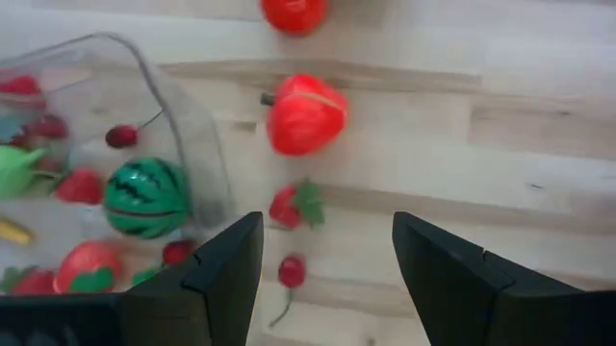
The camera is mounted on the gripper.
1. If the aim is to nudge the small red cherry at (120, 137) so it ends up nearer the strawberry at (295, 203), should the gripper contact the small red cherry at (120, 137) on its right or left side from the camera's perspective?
left
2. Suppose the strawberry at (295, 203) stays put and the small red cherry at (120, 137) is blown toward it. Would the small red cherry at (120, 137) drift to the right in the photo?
yes
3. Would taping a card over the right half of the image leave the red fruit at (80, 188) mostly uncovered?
yes
